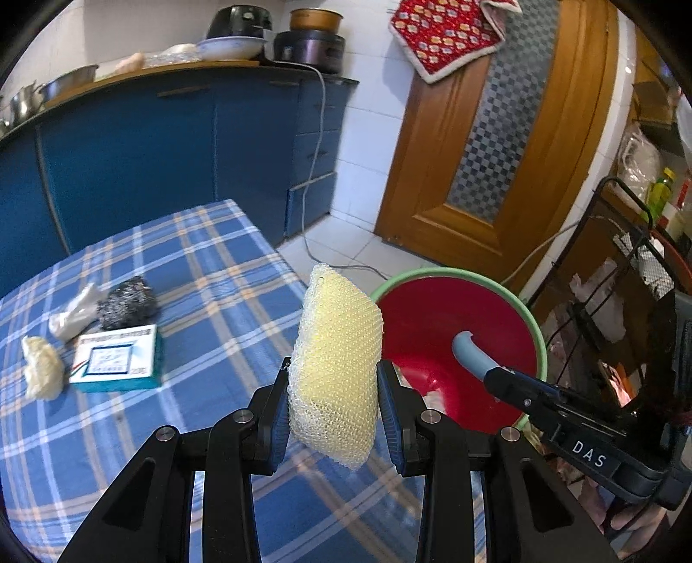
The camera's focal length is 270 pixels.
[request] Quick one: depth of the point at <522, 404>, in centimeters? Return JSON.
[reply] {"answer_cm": 12.1}
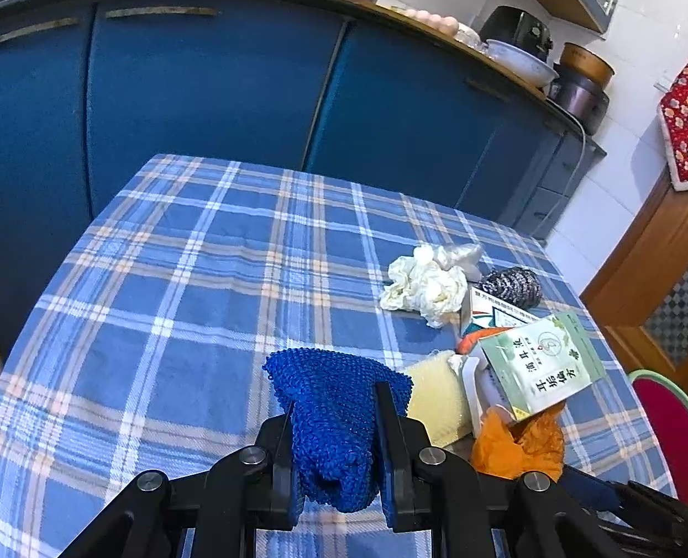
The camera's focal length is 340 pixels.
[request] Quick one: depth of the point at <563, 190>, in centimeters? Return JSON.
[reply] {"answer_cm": 112.9}
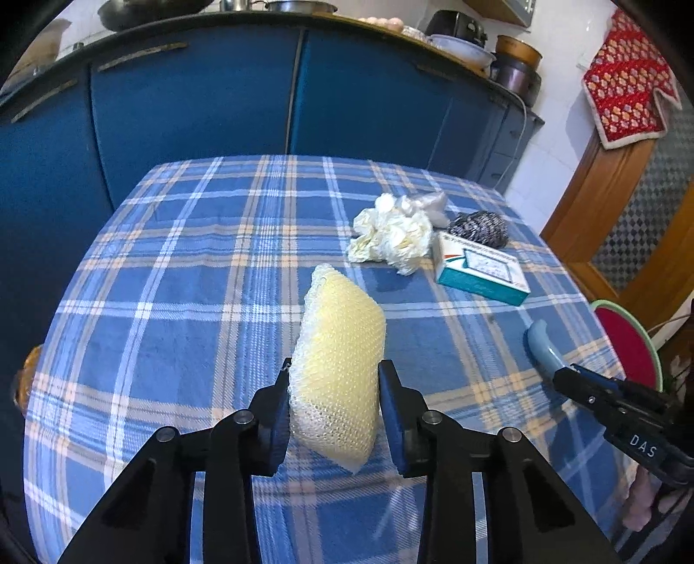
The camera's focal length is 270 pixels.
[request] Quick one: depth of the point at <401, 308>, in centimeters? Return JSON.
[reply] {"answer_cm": 18.3}
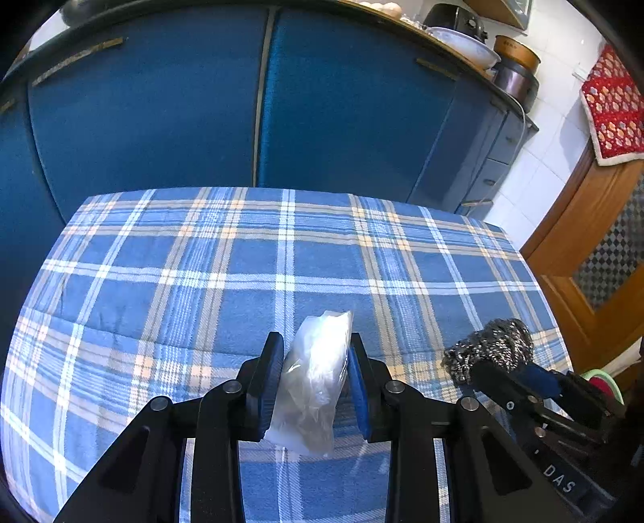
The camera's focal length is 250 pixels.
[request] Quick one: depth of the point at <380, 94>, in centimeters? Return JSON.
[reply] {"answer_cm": 37.6}
